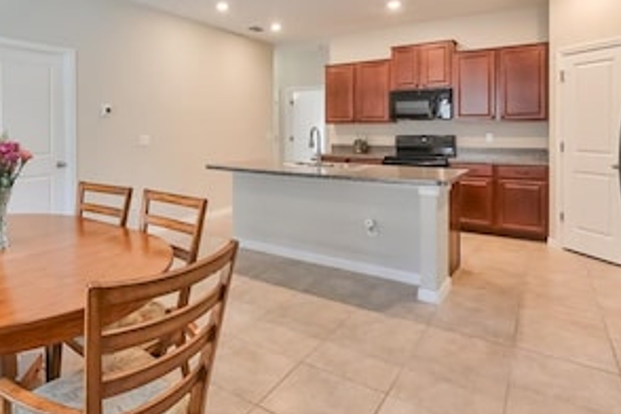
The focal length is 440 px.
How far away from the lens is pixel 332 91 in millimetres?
6385

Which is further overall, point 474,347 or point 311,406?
point 474,347

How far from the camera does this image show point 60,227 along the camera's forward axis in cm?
200

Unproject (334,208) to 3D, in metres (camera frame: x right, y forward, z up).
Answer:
(0.13, 4.05, 0.04)

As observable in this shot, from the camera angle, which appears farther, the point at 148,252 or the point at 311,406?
the point at 311,406

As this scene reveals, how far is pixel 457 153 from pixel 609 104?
1757 mm

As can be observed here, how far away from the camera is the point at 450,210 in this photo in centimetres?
395

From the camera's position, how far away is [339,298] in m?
3.48

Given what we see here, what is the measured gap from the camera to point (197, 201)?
2000 mm

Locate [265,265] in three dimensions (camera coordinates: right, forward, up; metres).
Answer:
(-0.48, 4.09, -0.47)

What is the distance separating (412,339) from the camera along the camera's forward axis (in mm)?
2972

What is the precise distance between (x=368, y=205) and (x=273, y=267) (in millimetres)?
976

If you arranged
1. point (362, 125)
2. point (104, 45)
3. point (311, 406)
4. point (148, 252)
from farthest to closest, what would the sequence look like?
point (362, 125) > point (104, 45) > point (311, 406) > point (148, 252)

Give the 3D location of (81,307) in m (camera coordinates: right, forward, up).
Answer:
(-0.66, 1.20, -0.28)

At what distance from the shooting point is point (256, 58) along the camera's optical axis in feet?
21.8

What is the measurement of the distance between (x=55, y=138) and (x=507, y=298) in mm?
3960

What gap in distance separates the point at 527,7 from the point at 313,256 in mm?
3827

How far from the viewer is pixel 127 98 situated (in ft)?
14.5

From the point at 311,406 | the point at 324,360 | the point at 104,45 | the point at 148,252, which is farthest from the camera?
the point at 104,45

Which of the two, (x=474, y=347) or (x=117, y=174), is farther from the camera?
(x=117, y=174)

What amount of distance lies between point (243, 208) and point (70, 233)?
8.72 ft

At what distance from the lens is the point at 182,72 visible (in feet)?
17.0

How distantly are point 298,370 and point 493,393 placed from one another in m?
0.89
